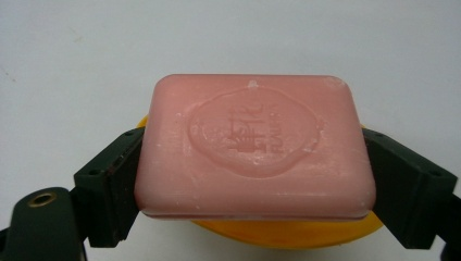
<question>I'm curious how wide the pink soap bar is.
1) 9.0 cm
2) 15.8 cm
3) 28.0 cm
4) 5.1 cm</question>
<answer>4) 5.1 cm</answer>
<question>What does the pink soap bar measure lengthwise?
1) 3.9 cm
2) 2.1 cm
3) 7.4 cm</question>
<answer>3) 7.4 cm</answer>
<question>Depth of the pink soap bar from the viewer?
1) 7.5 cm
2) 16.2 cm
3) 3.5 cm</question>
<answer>1) 7.5 cm</answer>
